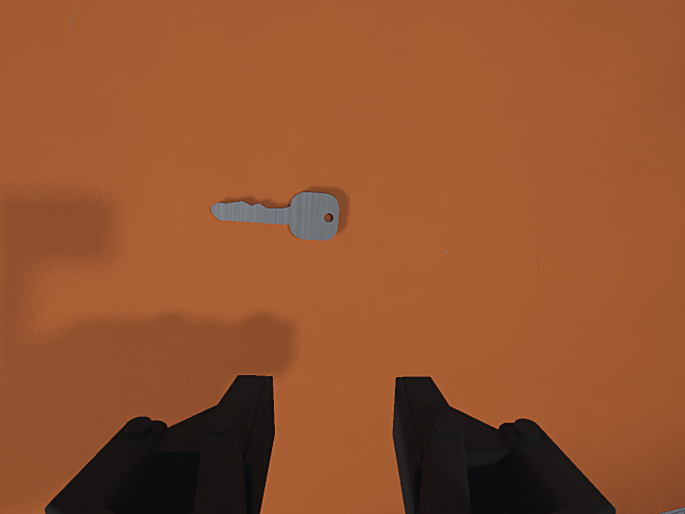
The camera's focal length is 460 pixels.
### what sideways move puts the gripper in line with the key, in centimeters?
left 1.7

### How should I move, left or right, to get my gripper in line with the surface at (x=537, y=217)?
right

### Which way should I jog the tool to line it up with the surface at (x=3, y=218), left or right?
left

